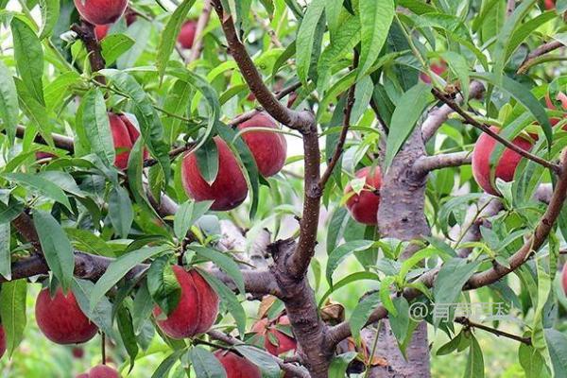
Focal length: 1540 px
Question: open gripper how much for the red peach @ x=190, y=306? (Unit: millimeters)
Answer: The red peach @ x=190, y=306: about 71 millimeters.

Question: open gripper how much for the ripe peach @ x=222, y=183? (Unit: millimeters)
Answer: The ripe peach @ x=222, y=183: about 65 millimeters.

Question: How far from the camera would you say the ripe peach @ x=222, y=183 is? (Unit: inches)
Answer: Approximately 68.5 inches.

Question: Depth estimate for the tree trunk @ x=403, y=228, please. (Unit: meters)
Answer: Maybe 2.009 meters.

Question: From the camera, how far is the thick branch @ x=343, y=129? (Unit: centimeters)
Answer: About 150.1 centimeters.

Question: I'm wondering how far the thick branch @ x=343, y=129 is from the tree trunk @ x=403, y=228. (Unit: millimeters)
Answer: It comes to 529 millimeters.

